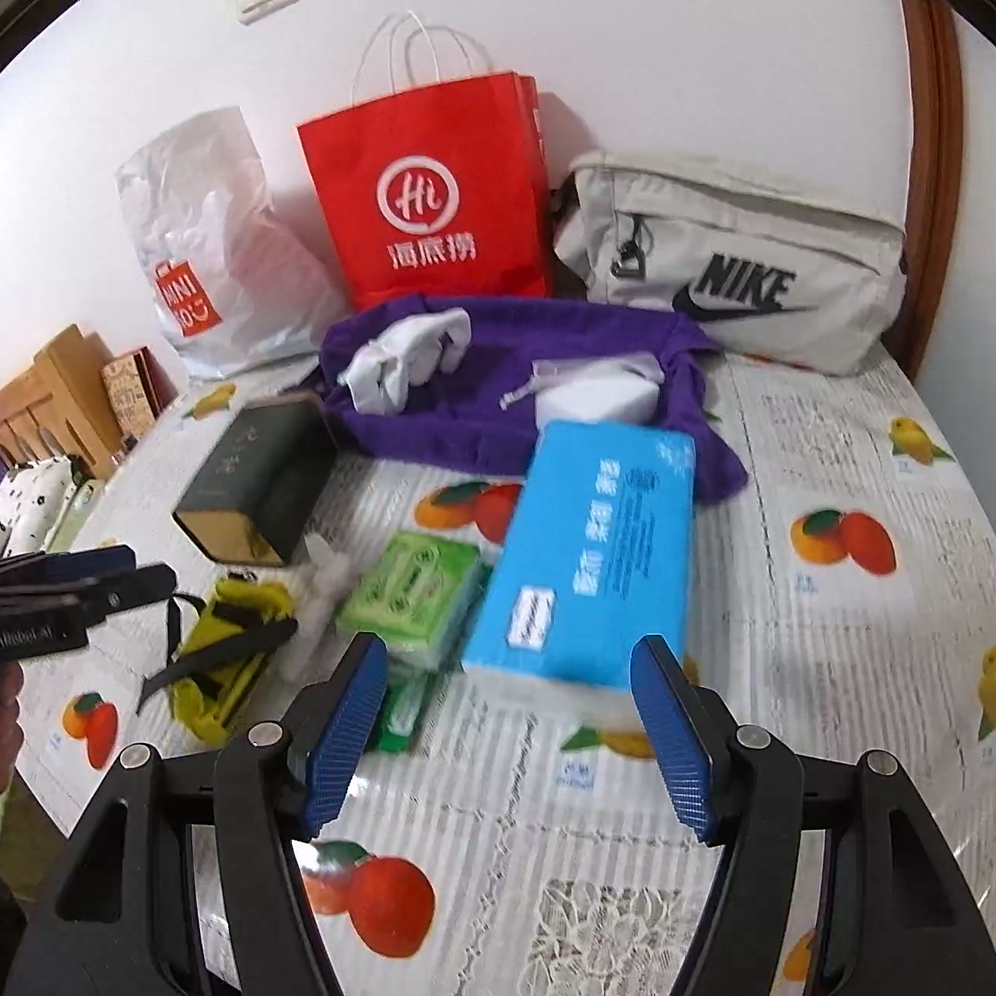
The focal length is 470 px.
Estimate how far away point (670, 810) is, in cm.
17.4
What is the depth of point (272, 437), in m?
0.292
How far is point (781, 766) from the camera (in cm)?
6.4
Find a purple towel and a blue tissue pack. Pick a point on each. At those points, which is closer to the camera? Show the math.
Purple towel: at (450, 423), depth ≈ 31.2 cm
Blue tissue pack: at (591, 575), depth ≈ 19.5 cm
Depths: 19.5 < 31.2
Closer: blue tissue pack
